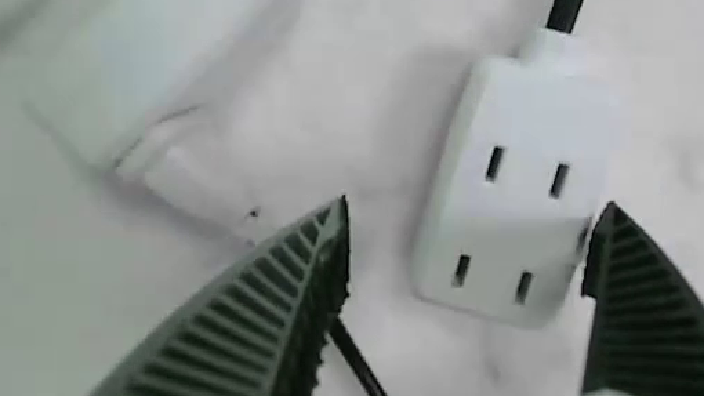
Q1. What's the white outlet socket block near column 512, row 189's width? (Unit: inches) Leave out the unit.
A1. 1.2

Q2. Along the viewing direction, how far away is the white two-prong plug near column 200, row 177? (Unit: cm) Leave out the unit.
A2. 11.8

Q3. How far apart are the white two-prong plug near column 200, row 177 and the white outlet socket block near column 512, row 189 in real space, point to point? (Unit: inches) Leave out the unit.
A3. 2.3

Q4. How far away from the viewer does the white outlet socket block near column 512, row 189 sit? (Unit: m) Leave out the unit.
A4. 0.120

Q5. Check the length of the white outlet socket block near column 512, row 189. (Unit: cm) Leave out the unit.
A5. 5.8

